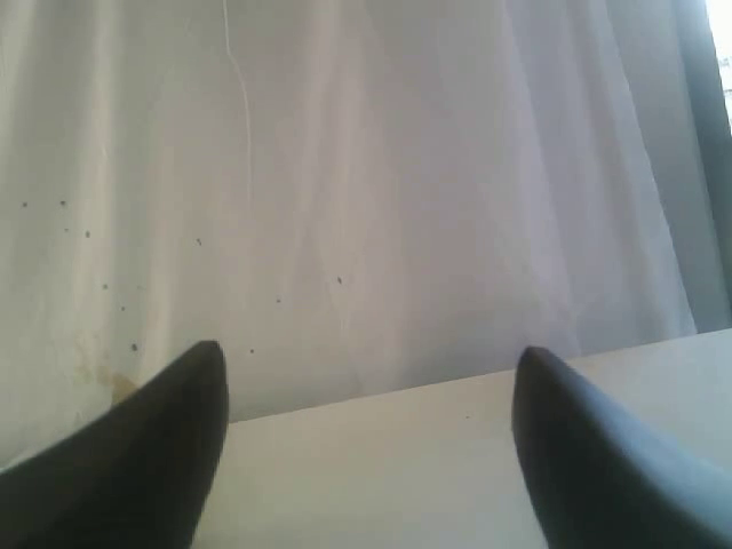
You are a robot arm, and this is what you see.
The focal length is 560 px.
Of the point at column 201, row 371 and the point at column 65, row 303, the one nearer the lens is the point at column 201, row 371.
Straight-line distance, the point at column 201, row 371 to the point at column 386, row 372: 70.1 cm.
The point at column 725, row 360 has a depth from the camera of 56.7 cm.
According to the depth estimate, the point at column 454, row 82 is 77.1 cm from the camera.
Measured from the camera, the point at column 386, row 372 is 78.5 cm away.
